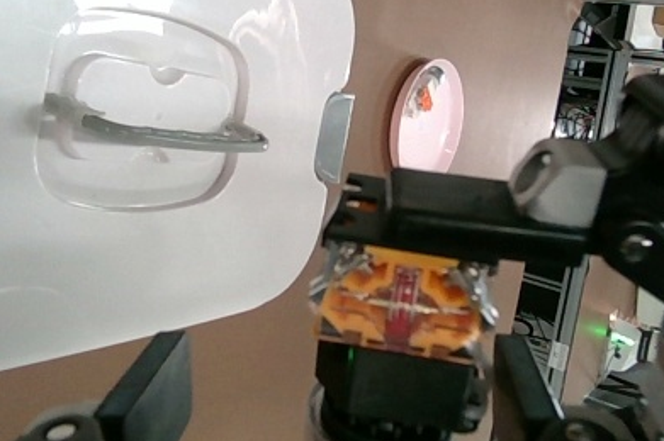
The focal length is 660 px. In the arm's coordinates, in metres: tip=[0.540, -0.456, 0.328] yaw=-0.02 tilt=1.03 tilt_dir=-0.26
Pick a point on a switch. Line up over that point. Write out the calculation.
Switch: pixel (403, 380)
Going straight down, the gripper lands at: (333, 378)
Error right in the image: about 0.010 m
Error up in the image: about -0.002 m
Image right, in the arm's axes = (cos(yaw), sin(yaw)) = (cos(-0.02), sin(-0.02)) = (1.000, -0.020)
Image up, in the arm's axes = (-sin(yaw), cos(yaw)) = (0.020, 1.000)
Move = error right * image right + error up * image up = 0.010 * (1.000, -0.020) + (-0.002) * (0.020, 1.000) = (0.010, -0.002) m
Goal = tip + move = (0.540, -0.456) + (0.010, -0.002) = (0.550, -0.458) m
Length of the move = sqrt(0.010^2 + (-0.002)^2) = 0.010 m
Already lined up (within 0.02 m)? 0.010 < 0.02, so yes
